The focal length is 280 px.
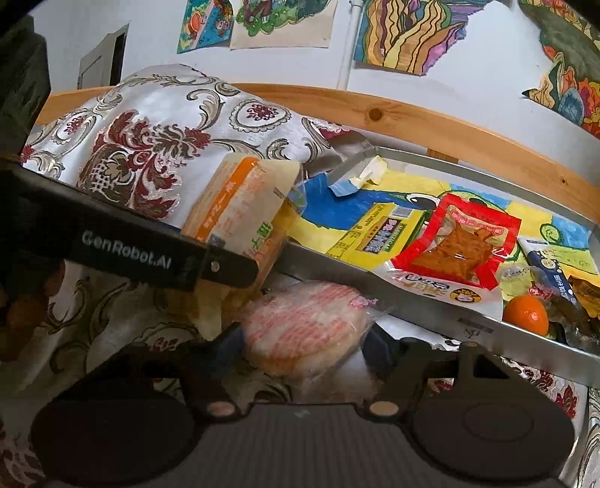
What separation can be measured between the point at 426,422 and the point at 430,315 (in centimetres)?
12.0

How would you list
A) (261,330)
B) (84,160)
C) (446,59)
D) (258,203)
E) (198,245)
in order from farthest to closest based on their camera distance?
1. (446,59)
2. (84,160)
3. (258,203)
4. (261,330)
5. (198,245)

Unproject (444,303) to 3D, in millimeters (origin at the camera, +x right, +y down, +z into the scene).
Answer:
(73, 22, 130)

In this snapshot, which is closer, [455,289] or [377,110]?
[455,289]

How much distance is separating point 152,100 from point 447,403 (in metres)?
0.376

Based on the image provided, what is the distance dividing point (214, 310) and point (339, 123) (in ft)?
1.126

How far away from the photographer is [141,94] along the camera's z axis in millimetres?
261

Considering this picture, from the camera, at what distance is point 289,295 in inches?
5.71

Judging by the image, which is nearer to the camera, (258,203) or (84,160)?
(258,203)

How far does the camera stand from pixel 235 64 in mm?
506

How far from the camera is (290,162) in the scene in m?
0.158

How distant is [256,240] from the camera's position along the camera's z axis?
0.505 feet

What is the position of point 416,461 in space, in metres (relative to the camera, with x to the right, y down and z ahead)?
(0.021, 0.037, 0.038)

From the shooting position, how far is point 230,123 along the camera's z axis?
29.3 centimetres

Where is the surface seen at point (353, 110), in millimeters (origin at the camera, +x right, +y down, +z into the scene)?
(74, -221, 365)

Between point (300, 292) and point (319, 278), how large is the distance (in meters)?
0.041

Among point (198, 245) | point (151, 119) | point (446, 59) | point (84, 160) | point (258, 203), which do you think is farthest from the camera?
point (446, 59)

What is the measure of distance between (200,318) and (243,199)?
0.236ft

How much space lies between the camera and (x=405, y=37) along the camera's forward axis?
1.067 feet

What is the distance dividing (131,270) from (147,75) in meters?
0.382

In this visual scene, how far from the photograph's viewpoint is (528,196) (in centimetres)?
27.1

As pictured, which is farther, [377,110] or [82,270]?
[377,110]

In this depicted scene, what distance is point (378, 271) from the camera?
168 mm
